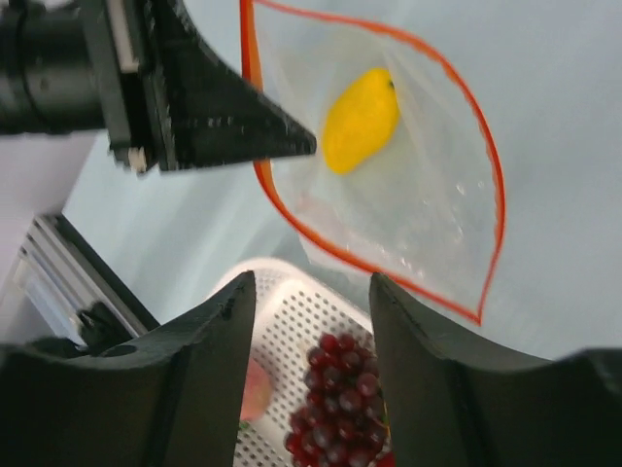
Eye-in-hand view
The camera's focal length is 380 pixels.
Hey, which is nearer the camera, the spot at pixel (x=326, y=288) or the spot at pixel (x=177, y=198)?
Answer:
spot at pixel (x=326, y=288)
What's the distance from my viewpoint to the spot at pixel (x=572, y=22)? Measure in metres.
Answer:
0.343
checking depth order, the spot at pixel (x=223, y=304) or the spot at pixel (x=429, y=53) nearer the camera?
Answer:
spot at pixel (x=223, y=304)
From where the camera sits, does the spot at pixel (x=495, y=202) lie nearer than the spot at pixel (x=326, y=187)? Yes or no?
Answer:
Yes.
